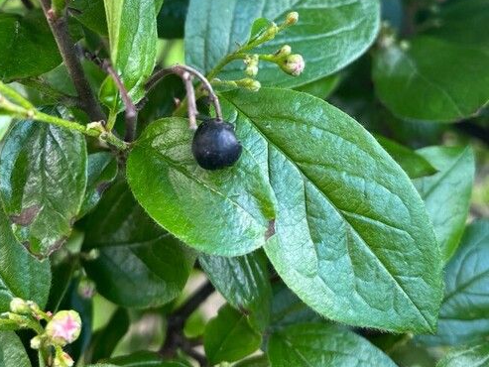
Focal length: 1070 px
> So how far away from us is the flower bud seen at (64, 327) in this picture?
18.6 centimetres
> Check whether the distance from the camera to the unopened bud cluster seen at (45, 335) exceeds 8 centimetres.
Yes
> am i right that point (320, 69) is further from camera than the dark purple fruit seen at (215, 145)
Yes
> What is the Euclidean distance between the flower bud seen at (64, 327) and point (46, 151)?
3.3 centimetres
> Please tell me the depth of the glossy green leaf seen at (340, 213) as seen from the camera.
20.1 centimetres
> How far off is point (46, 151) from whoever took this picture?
19.9 centimetres
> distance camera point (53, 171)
19.7 centimetres
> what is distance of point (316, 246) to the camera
19.9 centimetres
